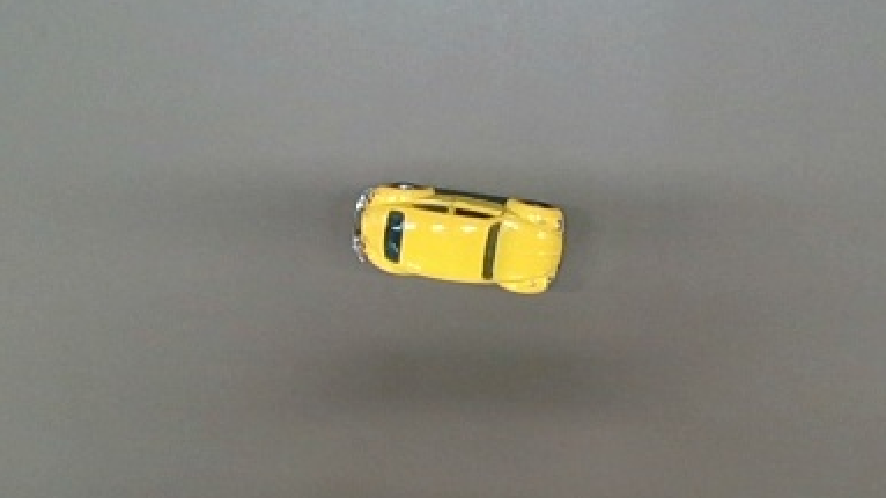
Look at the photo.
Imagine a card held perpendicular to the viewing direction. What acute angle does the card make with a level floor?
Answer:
15 deg
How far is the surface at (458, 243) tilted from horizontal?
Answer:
2 deg
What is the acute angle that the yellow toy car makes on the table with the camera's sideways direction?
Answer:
7 deg
